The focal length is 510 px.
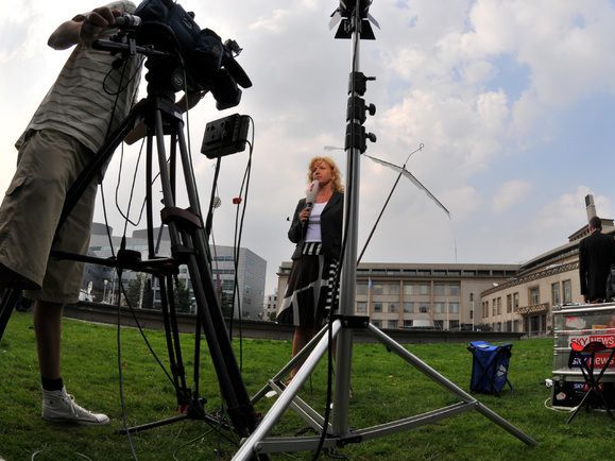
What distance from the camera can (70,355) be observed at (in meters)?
5.02

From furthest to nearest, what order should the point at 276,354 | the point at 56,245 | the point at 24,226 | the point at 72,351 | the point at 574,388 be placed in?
the point at 276,354 > the point at 72,351 > the point at 574,388 > the point at 56,245 > the point at 24,226

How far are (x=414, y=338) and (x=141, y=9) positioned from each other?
22305 millimetres

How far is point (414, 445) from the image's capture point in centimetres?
273

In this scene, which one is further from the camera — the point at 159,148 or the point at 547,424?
the point at 547,424

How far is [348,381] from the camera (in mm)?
2087

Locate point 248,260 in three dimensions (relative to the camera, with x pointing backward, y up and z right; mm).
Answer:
(-5260, -312, -612)

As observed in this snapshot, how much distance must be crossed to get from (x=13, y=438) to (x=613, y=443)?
3.20 meters

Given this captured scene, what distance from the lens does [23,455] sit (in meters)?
2.13

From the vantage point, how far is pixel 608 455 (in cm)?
273

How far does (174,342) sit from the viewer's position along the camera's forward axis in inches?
99.3

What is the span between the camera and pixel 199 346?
7.54ft

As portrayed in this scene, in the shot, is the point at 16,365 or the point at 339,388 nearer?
the point at 339,388

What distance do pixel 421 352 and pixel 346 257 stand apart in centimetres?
967

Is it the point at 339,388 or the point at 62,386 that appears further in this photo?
the point at 62,386

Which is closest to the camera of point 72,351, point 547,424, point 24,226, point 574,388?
point 24,226

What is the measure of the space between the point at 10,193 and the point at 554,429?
3.42 meters

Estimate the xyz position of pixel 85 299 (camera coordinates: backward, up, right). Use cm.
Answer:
(-2126, -285, -922)

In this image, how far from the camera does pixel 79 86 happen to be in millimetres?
2367

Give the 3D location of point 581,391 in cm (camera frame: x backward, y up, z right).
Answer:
(-423, -133, 227)

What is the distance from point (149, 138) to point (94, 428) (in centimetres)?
153

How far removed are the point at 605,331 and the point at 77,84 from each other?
4.46m

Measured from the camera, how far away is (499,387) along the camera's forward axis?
16.4ft
